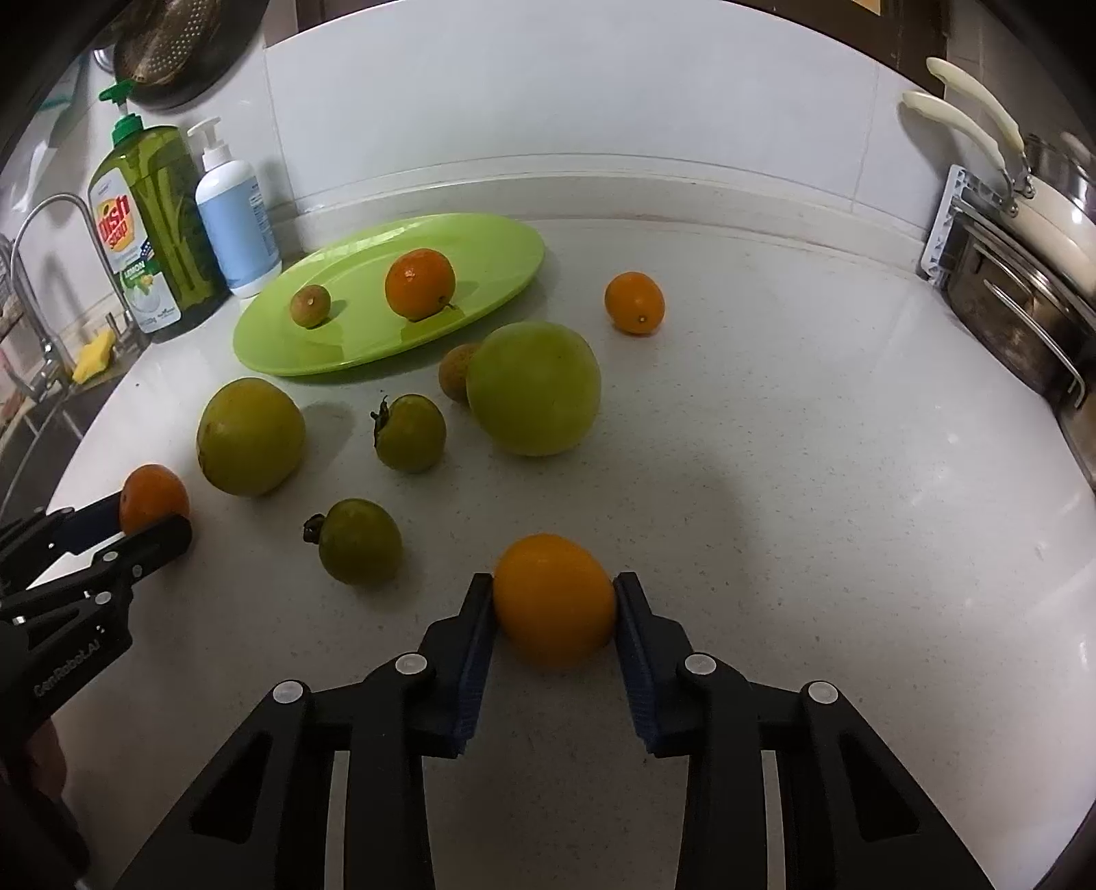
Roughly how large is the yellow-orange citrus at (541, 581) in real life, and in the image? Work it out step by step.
True size ≈ 3.6 cm
Opposite edges: (515, 541), (591, 656)
Size in the image = √((591 - 515)² + (656 - 541)²) = 138 px
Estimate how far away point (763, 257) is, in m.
0.298
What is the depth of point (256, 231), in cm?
25.6
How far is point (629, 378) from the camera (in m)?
0.193
